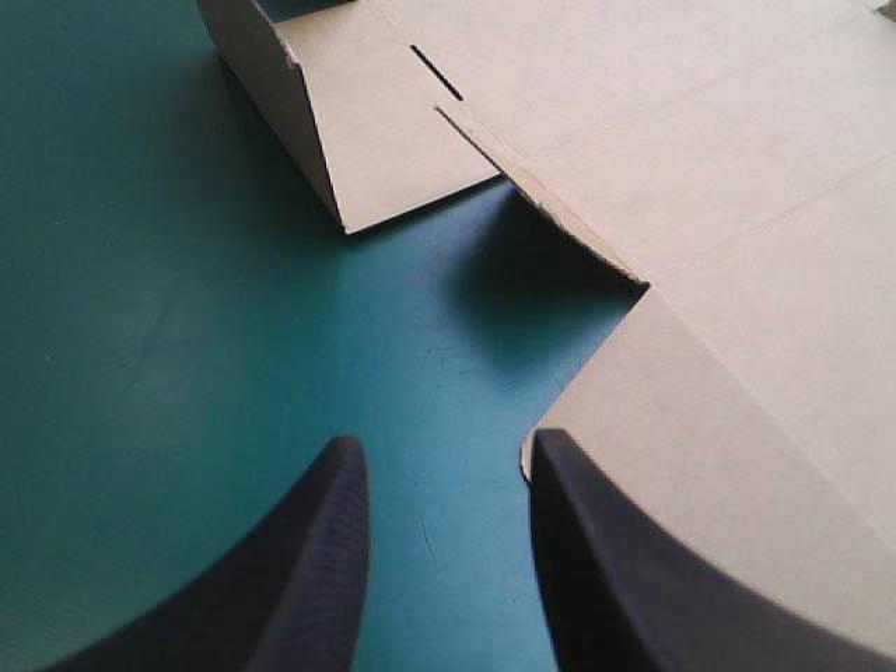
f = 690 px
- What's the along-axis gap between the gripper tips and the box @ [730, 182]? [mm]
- 252 millimetres
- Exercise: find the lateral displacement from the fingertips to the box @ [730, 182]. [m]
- right 0.147 metres
